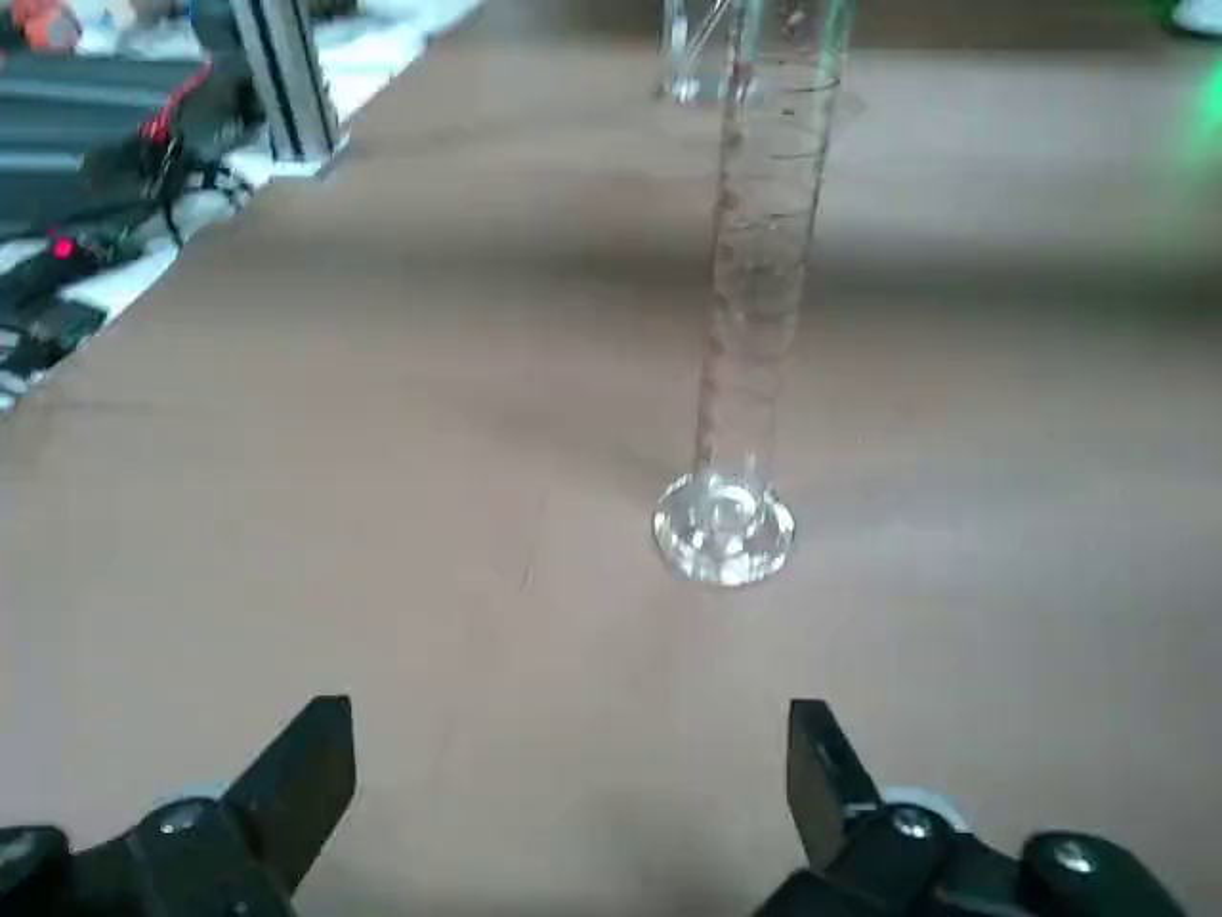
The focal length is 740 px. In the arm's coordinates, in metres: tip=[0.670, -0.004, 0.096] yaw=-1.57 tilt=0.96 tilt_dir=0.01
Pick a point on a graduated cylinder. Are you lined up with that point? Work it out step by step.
Graduated cylinder: pixel (762, 268)
Spot straight below the gripper: (597, 875)
Error right in the picture ≈ 0.054 m
Error up in the picture ≈ 0.128 m
Picture right, in the arm's axes = (cos(yaw), sin(yaw)) = (cos(-1.57), sin(-1.57)) = (0.001, -1.000)
Picture up, in the arm's axes = (-sin(yaw), cos(yaw)) = (1.000, 0.001)
Move = error right × picture right + error up × picture up = 0.054 × (0.001, -1.000) + 0.128 × (1.000, 0.001) = (0.128, -0.054) m
New position = tip + move = (0.670, -0.004) + (0.128, -0.054) = (0.798, -0.058) m
Length of the move = √(0.128² + (-0.054)²) = 0.139 m
Lined up (within 0.02 m)? 0.139 ≥ 0.02, so no
